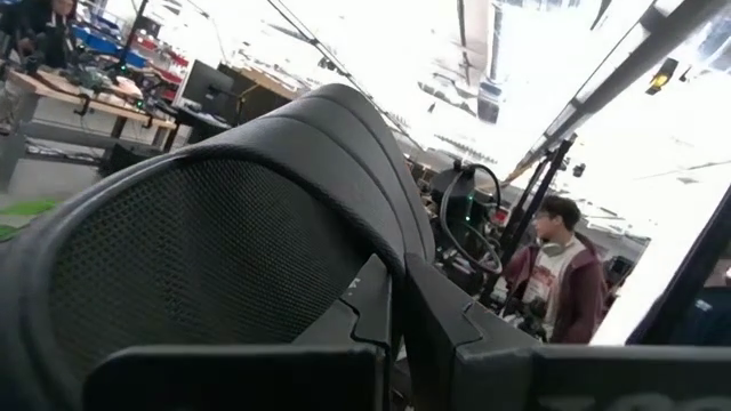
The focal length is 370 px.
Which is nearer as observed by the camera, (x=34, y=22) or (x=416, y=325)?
(x=416, y=325)

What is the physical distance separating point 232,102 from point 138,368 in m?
4.677

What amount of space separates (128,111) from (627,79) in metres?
3.723

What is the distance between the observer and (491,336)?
0.061 metres

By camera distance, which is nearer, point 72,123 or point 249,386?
point 249,386

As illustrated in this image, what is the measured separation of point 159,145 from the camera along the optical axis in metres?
3.810

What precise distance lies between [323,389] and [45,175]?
4.185 metres

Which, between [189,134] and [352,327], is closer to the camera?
[352,327]

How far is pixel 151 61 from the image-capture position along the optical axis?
12.346ft

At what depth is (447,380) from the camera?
2.52 inches

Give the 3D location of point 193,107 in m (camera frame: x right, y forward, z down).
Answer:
(-1.883, 3.971, -1.086)

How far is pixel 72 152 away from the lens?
3.357 meters

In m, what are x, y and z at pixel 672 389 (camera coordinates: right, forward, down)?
(0.031, 0.037, 0.018)

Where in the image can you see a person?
(553, 284)

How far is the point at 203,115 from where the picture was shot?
157.45 inches

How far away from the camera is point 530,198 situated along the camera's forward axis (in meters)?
1.883

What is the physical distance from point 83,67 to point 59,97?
1.315 ft

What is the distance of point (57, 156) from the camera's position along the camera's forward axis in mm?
3253
